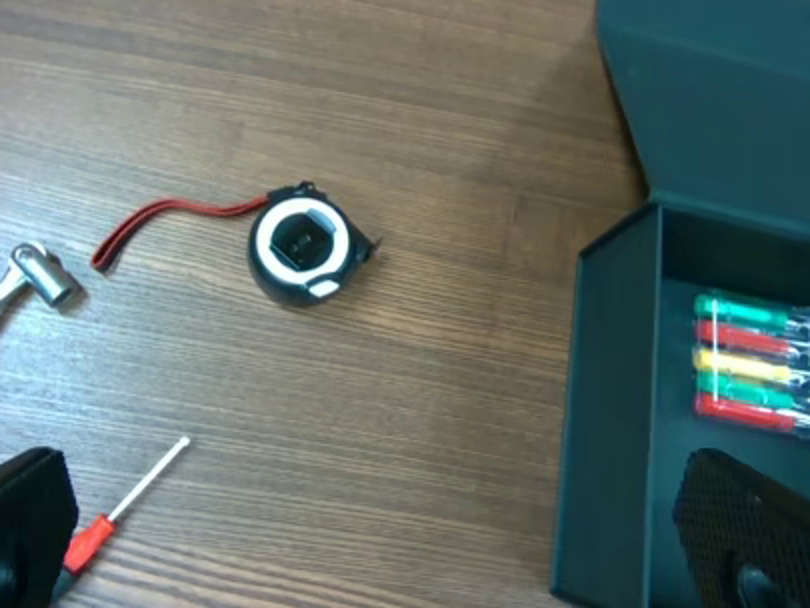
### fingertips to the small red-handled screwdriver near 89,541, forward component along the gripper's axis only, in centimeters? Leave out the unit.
12.8

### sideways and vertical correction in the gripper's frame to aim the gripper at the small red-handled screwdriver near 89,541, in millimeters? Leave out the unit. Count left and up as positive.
+129, -169

